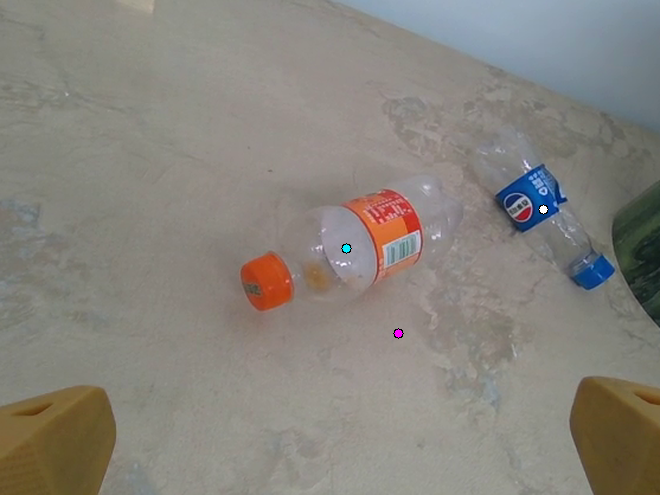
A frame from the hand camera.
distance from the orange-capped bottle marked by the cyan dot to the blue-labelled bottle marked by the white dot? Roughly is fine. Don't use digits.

Twenty centimetres

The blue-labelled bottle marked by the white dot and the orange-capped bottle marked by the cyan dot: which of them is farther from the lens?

The blue-labelled bottle

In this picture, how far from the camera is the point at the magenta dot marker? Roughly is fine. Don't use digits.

Thirty-two centimetres

